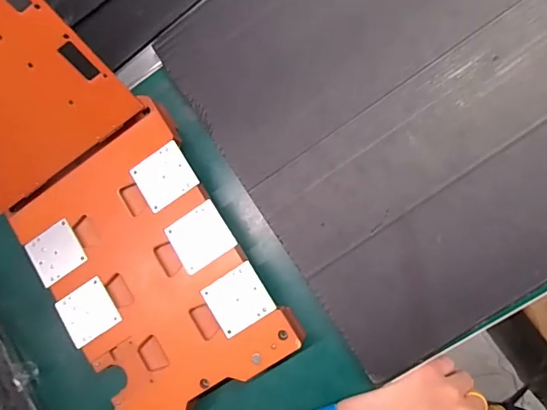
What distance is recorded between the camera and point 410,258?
342 millimetres

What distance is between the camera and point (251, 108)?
37.4 centimetres

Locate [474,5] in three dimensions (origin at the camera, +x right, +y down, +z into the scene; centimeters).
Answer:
(16.6, -16.5, 34.7)

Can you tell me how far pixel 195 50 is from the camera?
0.387 meters

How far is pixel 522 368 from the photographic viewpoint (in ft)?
3.305

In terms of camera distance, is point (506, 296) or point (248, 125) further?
point (248, 125)

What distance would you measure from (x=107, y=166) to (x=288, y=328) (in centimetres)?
20.4

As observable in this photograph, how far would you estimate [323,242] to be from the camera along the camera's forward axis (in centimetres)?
35.4

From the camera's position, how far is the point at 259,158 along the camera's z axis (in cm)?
37.0

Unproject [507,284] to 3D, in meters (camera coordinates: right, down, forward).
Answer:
(0.184, 0.063, 0.328)

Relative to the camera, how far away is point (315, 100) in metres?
0.364

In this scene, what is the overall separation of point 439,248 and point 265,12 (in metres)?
0.253

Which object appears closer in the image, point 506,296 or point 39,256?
point 506,296

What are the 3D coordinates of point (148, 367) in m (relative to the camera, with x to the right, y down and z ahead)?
(-0.103, 0.135, 0.348)

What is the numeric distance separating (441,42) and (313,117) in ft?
0.402

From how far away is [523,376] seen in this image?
100.4 cm

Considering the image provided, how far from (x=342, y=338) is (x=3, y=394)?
29.2 cm

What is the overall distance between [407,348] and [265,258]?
0.139 metres

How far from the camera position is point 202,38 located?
386mm

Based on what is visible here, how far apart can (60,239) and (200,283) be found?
0.440 ft
